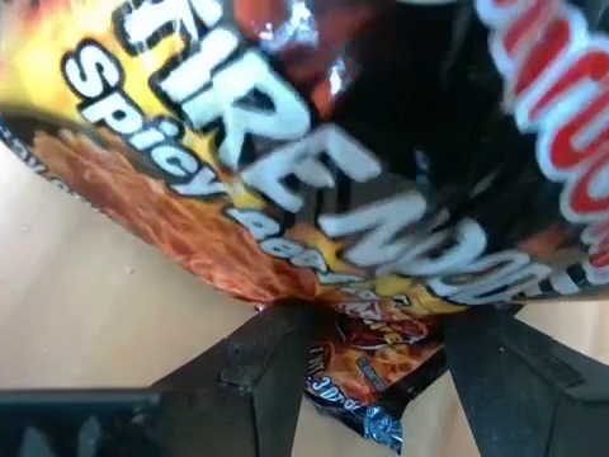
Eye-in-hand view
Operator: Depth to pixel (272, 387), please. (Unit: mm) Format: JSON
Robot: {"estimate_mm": 71}
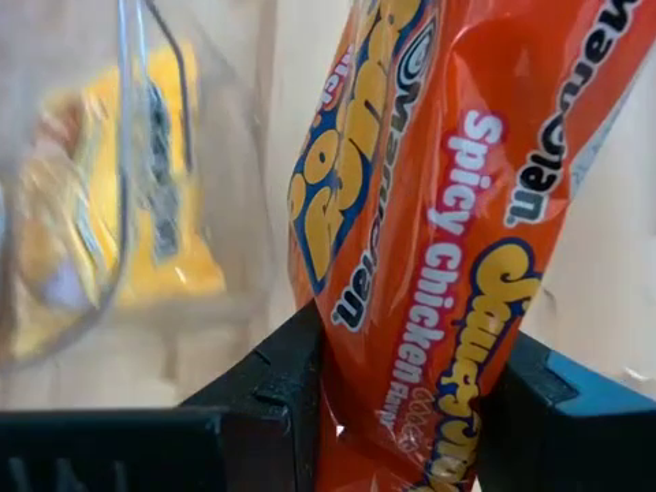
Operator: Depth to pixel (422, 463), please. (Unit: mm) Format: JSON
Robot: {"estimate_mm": 77}
